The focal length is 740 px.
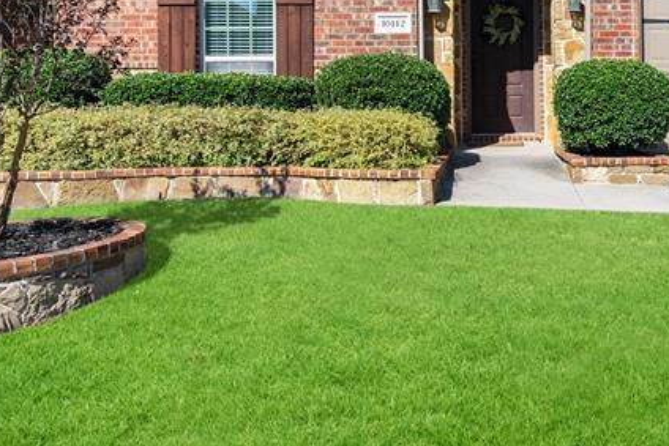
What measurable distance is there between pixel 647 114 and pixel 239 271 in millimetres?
5019

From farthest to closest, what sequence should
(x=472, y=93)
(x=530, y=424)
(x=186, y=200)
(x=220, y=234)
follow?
1. (x=472, y=93)
2. (x=186, y=200)
3. (x=220, y=234)
4. (x=530, y=424)

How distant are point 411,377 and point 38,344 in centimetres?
198

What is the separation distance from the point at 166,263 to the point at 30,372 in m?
1.57

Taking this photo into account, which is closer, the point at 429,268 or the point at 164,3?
the point at 429,268

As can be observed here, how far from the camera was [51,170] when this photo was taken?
314 inches

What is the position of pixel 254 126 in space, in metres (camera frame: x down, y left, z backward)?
(-1.00, 0.76, -7.85)

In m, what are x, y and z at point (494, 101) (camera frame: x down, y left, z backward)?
(-1.97, -2.60, -11.87)

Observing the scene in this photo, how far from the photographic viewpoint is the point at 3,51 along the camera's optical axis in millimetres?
5054

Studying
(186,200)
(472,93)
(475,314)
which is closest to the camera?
(475,314)

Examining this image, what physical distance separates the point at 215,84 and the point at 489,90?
4.51m

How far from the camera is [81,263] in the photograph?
15.9 feet

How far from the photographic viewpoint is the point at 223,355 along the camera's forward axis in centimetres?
403

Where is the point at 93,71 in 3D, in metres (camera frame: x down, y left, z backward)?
(-1.98, 2.95, -10.20)

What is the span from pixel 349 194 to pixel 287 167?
688mm

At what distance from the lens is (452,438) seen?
304 centimetres

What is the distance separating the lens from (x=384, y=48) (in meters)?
10.1

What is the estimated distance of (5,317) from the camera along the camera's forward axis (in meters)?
4.63

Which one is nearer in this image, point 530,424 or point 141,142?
point 530,424

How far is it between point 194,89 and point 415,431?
7348 millimetres

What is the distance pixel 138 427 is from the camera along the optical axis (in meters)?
3.43

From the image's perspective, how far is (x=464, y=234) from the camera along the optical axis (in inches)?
237
